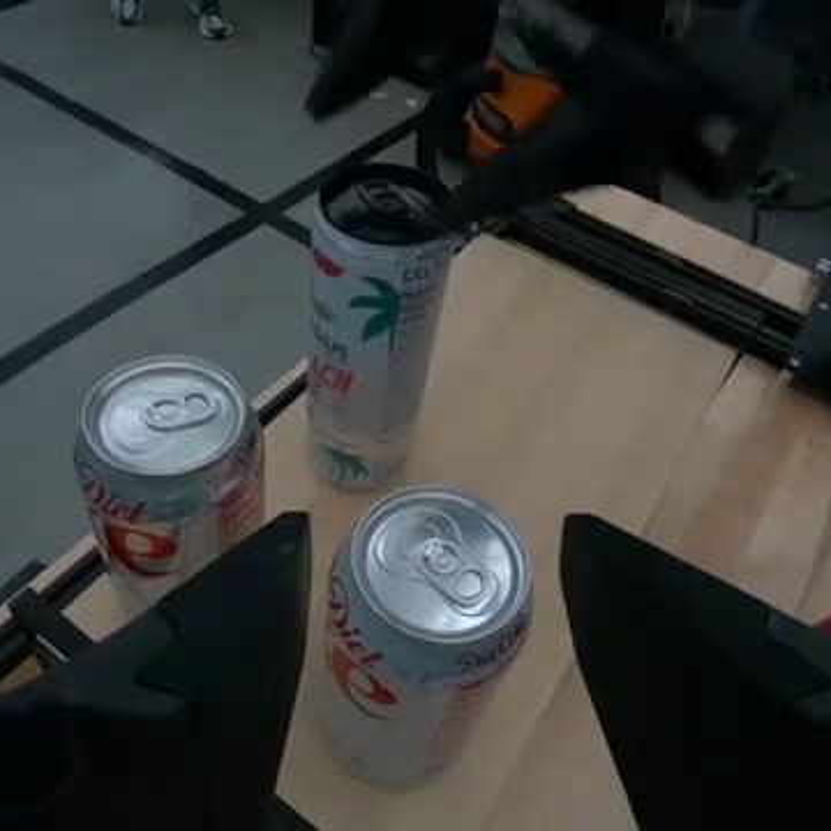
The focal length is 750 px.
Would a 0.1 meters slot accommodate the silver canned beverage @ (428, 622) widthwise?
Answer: Yes
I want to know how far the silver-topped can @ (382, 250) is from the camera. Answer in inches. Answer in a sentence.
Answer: The depth of the silver-topped can @ (382, 250) is 10.5 inches.
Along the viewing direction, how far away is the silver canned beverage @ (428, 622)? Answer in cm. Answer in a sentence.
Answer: The distance from the camera to the silver canned beverage @ (428, 622) is 21.0 centimeters.
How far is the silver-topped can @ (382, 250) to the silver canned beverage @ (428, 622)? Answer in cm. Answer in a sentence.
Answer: The silver-topped can @ (382, 250) and the silver canned beverage @ (428, 622) are 13.1 centimeters apart.
